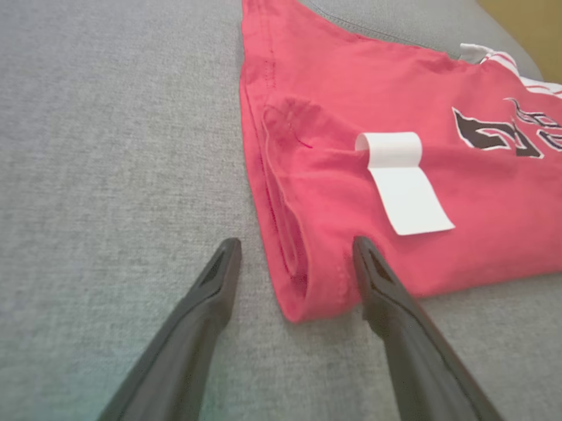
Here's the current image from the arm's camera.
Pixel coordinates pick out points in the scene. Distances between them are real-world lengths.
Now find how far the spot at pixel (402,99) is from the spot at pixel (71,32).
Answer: 20.6 centimeters
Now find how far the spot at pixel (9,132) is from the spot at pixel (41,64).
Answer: 5.1 centimeters
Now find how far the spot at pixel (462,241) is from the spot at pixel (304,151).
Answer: 8.0 centimeters
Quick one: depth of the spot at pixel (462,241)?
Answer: 11.6 centimeters
